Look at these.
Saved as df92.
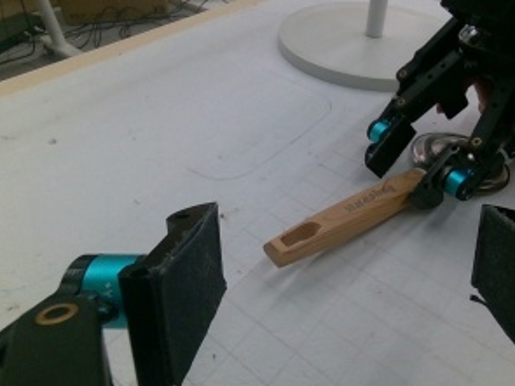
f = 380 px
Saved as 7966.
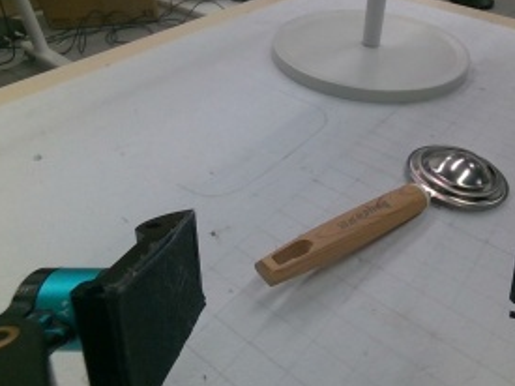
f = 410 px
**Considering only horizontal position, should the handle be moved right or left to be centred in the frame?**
Left.

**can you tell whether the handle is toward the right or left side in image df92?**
Right.

